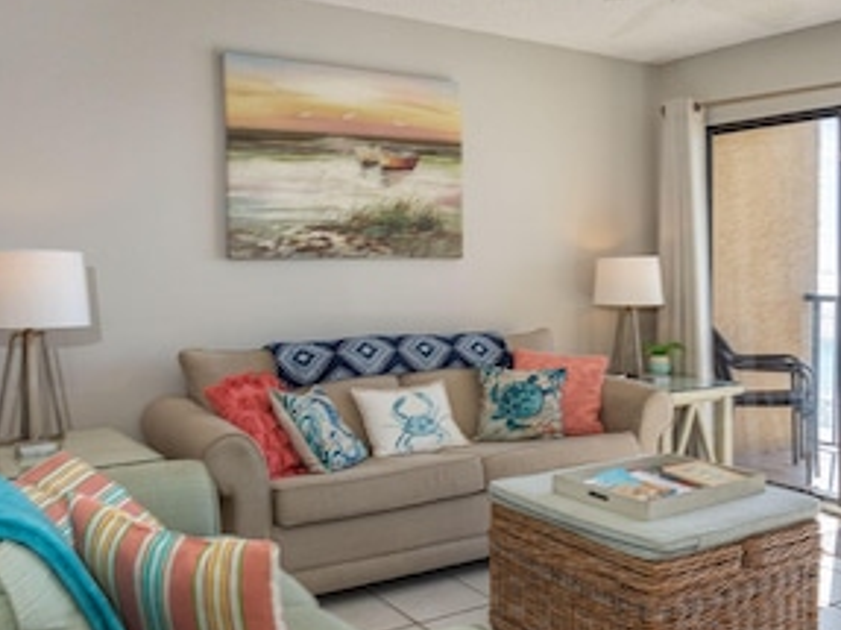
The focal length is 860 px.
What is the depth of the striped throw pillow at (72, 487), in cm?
177.5
